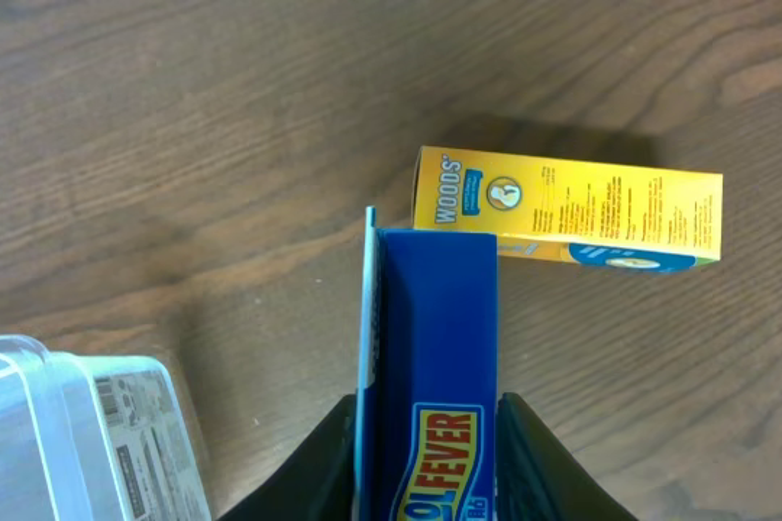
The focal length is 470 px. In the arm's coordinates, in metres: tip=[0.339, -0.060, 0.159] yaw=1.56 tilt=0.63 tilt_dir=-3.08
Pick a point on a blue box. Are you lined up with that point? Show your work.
Blue box: at (429, 313)
Going straight down, the gripper lands at: (429, 430)
Gap right in the picture ≈ 0.001 m
Gap up in the picture ≈ 0.022 m
Picture right, in the arm's axes = (cos(yaw), sin(yaw)) = (cos(1.56), sin(1.56)) = (0.011, 1.000)
Picture up, in the arm's axes = (-sin(yaw), cos(yaw)) = (-1.000, 0.011)
Move = gap right × picture right + gap up × picture up = 0.001 × (0.011, 1.000) + 0.022 × (-1.000, 0.011) = (-0.022, 0.001) m
New position = tip + move = (0.339, -0.060) + (-0.022, 0.001) = (0.317, -0.059) m
Distance to move = √((-0.022)² + 0.001²) = 0.022 m
Lined up (within 0.02 m)? 0.022 ≥ 0.02, so no
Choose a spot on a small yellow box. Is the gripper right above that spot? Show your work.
Small yellow box: at (597, 214)
Going straight down, the gripper lands at: (429, 430)
Gap right in the picture ≈ 0.069 m
Gap up in the picture ≈ 0.078 m
Picture right, in the arm's axes = (cos(yaw), sin(yaw)) = (cos(1.56), sin(1.56)) = (0.011, 1.000)
Picture up, in the arm's axes = (-sin(yaw), cos(yaw)) = (-1.000, 0.011)
Move = gap right × picture right + gap up × picture up = 0.069 × (0.011, 1.000) + 0.078 × (-1.000, 0.011) = (-0.077, 0.070) m
New position = tip + move = (0.339, -0.060) + (-0.077, 0.070) = (0.262, 0.010) m
Distance to move = √((-0.077)² + 0.070²) = 0.104 m
Lined up (within 0.02 m)? 0.104 ≥ 0.02, so no
